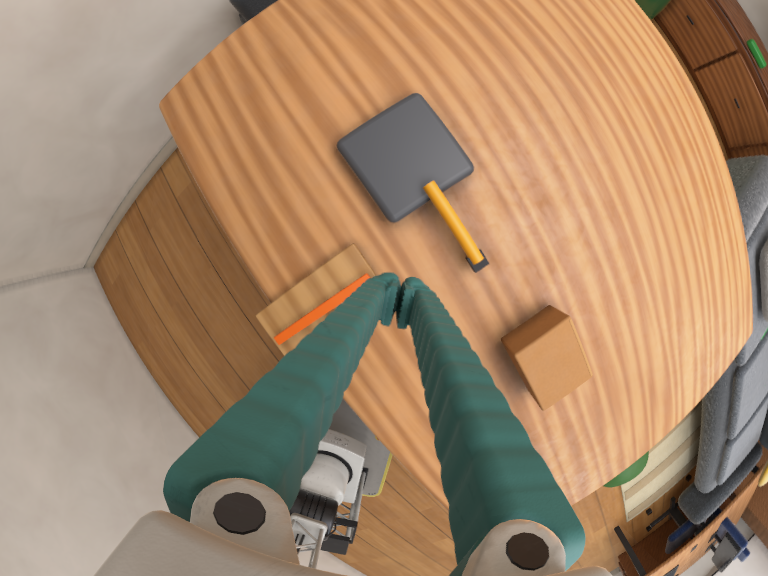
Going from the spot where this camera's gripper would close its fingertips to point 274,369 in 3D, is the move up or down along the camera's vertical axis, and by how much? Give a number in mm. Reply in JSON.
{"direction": "down", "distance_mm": 17}

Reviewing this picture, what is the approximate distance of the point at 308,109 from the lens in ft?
1.692

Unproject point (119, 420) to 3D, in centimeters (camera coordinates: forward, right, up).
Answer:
(113.8, -151.3, -75.8)

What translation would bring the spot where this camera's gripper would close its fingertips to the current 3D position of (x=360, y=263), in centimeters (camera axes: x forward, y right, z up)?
(25.4, -5.8, 5.7)

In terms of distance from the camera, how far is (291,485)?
2.66 inches

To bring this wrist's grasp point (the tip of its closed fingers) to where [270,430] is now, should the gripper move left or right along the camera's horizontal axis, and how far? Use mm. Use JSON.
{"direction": "left", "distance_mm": 43}

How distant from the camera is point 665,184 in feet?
1.586

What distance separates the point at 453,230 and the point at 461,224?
17 millimetres

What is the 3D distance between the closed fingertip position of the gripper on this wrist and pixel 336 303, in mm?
285

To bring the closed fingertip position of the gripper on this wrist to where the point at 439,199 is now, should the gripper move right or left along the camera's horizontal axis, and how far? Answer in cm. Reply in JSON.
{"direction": "right", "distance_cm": 7.9}

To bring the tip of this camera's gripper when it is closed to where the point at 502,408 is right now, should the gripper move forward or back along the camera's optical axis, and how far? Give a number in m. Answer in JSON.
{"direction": "back", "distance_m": 0.204}

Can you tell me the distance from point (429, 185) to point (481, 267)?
6.65 inches

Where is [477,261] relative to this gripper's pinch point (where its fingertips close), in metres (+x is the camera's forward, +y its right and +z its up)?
(0.202, 0.148, 0.057)

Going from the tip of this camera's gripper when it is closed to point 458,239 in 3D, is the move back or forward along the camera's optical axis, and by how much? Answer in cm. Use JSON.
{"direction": "forward", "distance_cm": 20.3}

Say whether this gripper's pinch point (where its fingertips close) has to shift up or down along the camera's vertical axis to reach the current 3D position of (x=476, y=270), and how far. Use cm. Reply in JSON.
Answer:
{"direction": "up", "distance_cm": 4.2}

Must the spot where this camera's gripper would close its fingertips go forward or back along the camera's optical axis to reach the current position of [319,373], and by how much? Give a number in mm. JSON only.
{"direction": "back", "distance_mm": 201}

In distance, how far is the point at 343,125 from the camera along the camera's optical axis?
1.705ft

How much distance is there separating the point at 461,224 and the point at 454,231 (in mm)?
17

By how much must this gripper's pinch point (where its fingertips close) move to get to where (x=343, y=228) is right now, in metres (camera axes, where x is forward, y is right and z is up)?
(0.257, -0.090, 0.124)

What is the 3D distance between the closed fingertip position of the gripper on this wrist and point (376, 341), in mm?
312
